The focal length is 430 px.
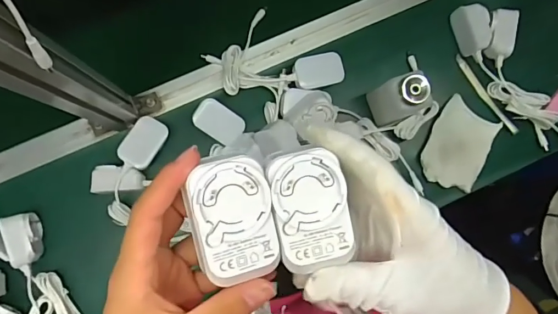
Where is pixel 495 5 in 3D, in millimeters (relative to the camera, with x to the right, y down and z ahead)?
(335, -235, 658)

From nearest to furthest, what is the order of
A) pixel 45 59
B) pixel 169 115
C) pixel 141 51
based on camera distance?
pixel 45 59
pixel 169 115
pixel 141 51

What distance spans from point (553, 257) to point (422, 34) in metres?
0.378

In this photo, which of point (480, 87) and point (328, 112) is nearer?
point (328, 112)

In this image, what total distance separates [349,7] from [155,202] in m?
0.540

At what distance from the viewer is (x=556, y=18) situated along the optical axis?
26.43 inches

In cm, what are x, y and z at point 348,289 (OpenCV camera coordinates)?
(3.8, 7.2, 23.2)

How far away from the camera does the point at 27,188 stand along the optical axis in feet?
1.983

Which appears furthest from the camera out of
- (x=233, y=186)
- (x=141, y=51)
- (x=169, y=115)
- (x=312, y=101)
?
(x=141, y=51)

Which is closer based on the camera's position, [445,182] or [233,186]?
[233,186]

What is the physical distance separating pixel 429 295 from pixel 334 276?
5.3 centimetres

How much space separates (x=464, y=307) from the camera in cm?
23.5

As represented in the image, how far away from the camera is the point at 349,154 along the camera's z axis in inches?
8.99

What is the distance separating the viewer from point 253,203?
221 millimetres

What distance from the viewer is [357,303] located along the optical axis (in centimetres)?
23.7

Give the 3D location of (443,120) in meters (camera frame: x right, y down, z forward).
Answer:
(0.244, -0.054, 0.633)

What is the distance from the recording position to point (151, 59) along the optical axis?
0.699 meters

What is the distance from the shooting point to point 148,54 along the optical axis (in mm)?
695

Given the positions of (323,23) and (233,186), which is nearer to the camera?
(233,186)

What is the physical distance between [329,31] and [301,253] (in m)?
0.494

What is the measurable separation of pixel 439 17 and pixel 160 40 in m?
0.443

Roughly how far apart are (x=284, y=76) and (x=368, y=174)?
1.299ft

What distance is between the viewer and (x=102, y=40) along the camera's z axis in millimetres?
652
